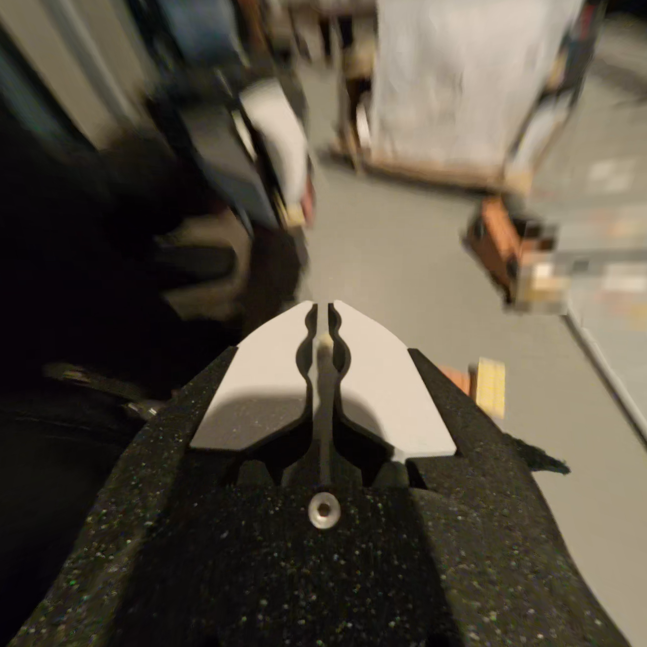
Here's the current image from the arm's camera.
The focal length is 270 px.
sensor-to-pixel (x=505, y=263) distance (inches): 9
3D distance between pixel (x=404, y=263) and pixel (x=464, y=183) (inches): 5
range pixel (x=68, y=295) to pixel (x=548, y=486) (inches): 12
pixel (x=464, y=183) camera distance (inches): 11
